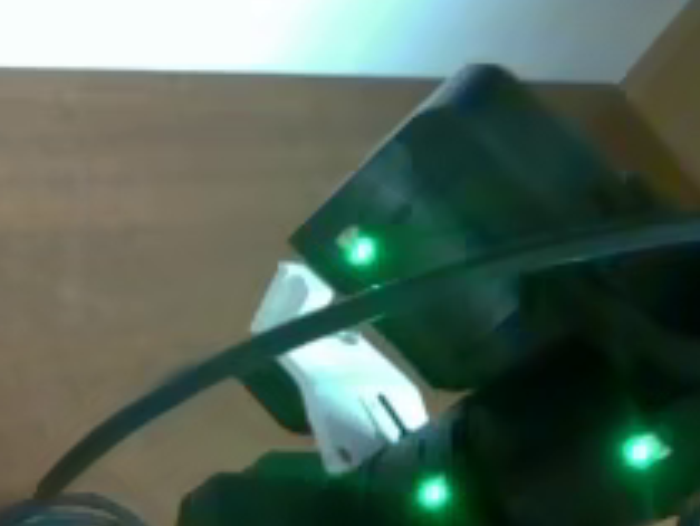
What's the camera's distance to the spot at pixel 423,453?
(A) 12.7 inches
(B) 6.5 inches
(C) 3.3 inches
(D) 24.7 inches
A
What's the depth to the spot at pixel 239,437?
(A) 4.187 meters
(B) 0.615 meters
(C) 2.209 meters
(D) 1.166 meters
B
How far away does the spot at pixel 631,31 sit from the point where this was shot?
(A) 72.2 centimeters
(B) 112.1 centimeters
B
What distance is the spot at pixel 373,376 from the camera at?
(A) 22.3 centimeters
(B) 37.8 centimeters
B
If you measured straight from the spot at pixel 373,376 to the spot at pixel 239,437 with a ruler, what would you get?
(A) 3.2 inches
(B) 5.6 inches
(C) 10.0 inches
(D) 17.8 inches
C
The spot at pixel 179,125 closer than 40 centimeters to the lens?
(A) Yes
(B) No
B
